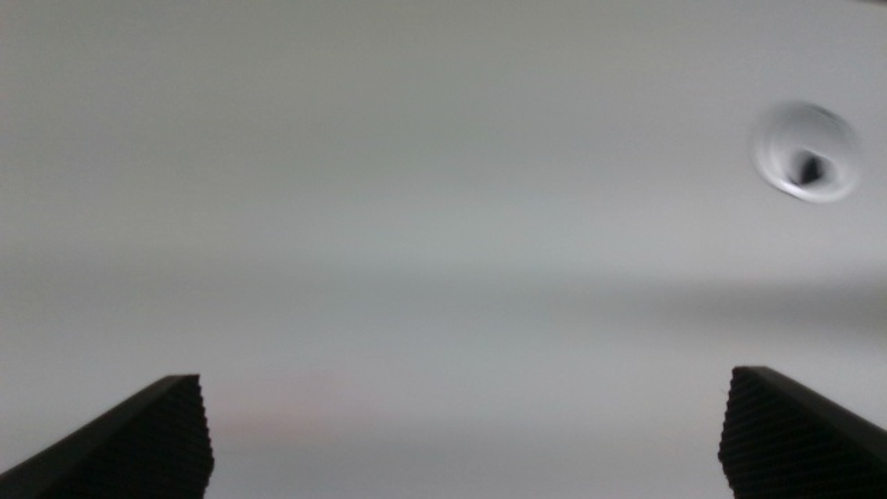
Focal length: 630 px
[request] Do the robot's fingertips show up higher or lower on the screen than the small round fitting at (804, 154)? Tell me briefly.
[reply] The robot's fingertips are lower in the 2D image.
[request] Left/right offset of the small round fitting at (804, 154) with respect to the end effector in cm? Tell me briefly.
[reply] About 19.3 cm to the right, I think.
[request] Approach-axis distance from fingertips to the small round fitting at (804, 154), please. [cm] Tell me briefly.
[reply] 24.8 cm in the pointing direction.
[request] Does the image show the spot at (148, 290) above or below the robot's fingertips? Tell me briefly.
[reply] In the image, the spot at (148, 290) is above the robot's fingertips.
